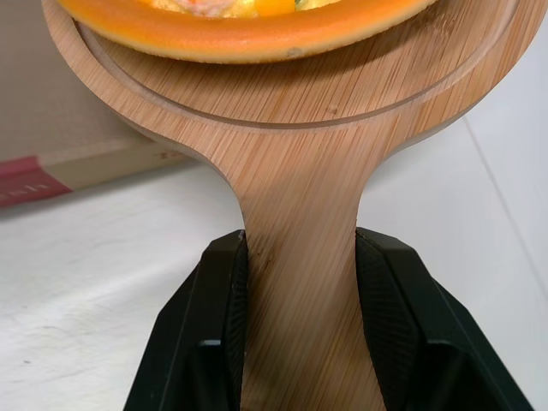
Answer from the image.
<question>Tell me the distance from the camera to the spot at pixel (277, 25).</question>
<answer>91 mm</answer>
<question>Let me check the distance from the spot at pixel (410, 112) to the spot at pixel (514, 172).</question>
<answer>194 mm</answer>
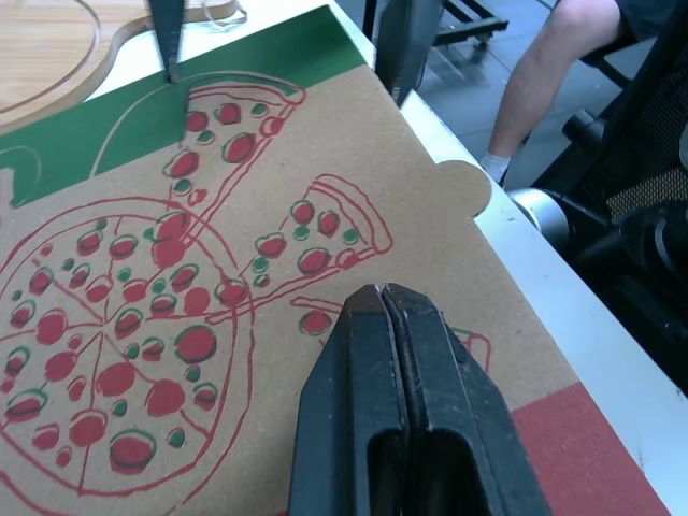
<question>Tell me the distance from the camera to the spot at pixel (334, 166).</question>
<answer>131 mm</answer>
<question>Let me check the distance from the spot at pixel (296, 208) to the spot at pixel (292, 343).</question>
<answer>42 mm</answer>
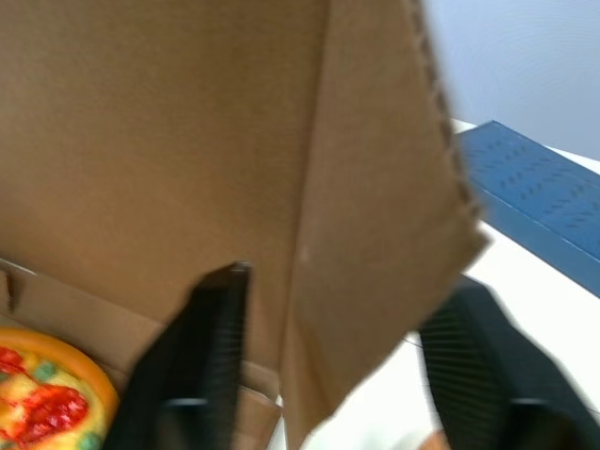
<question>Tell me the distance from the camera to the spot at pixel (214, 316).</question>
<answer>72 mm</answer>
<question>Let me check the distance from the spot at pixel (18, 294) to the spot at pixel (214, 316).</question>
<answer>224 mm</answer>
